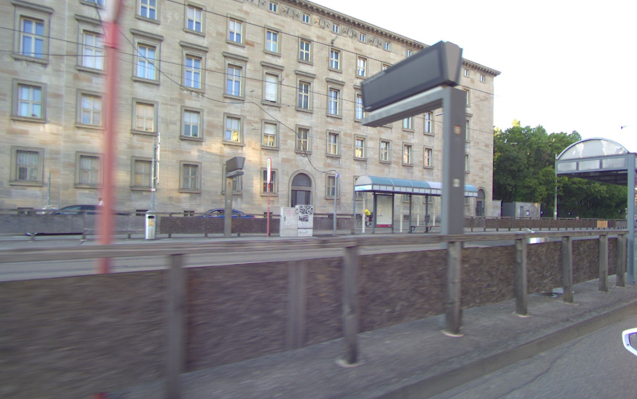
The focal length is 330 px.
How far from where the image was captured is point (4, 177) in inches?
836

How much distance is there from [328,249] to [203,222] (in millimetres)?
5685

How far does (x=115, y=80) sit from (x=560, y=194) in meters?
67.6

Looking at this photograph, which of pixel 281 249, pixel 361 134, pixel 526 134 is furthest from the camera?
pixel 526 134

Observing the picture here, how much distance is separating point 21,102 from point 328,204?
24451mm

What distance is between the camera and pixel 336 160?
3334 cm

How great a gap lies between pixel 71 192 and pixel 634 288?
28.6m

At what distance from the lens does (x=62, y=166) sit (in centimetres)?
2264

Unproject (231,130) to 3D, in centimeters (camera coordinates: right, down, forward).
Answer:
(-756, -577, 2855)

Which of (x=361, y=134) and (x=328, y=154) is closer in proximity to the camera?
(x=328, y=154)

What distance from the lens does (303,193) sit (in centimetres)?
3171

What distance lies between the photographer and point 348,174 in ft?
112

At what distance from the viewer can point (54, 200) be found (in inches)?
883

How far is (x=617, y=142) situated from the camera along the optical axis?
7.70m

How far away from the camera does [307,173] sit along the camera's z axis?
3172 cm

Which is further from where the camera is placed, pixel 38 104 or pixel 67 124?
pixel 38 104

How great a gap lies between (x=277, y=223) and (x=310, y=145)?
1756 cm

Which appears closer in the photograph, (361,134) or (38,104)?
(38,104)

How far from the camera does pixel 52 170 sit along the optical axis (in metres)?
22.4

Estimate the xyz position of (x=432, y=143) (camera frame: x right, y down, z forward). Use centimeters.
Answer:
(1392, -652, 4006)

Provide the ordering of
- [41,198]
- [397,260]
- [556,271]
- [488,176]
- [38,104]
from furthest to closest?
[488,176] > [38,104] > [41,198] > [397,260] > [556,271]

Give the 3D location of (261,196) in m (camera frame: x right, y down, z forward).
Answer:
(-5.11, -0.24, 29.49)

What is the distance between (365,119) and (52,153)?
84.1 ft
